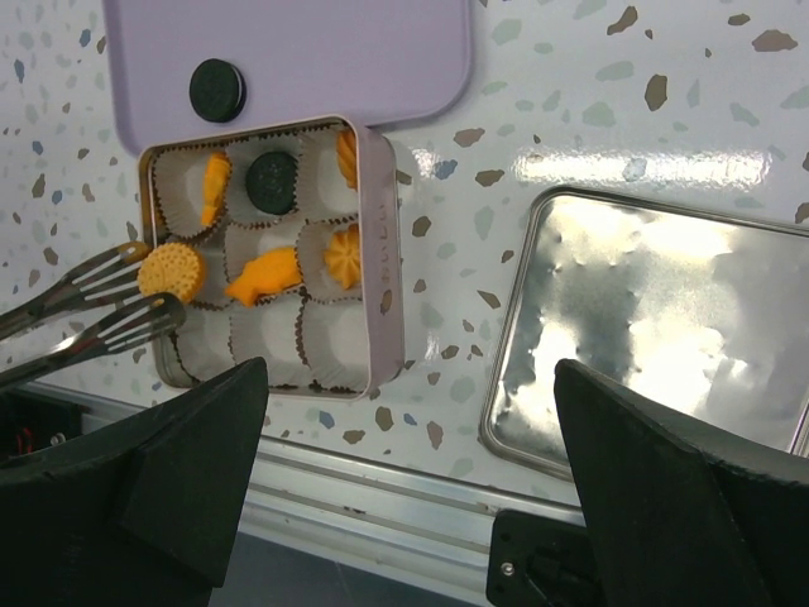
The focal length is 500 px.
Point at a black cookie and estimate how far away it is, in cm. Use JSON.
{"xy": [271, 176], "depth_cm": 36.5}
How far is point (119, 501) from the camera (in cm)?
7.4
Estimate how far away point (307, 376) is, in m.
0.368
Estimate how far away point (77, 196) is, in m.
0.458
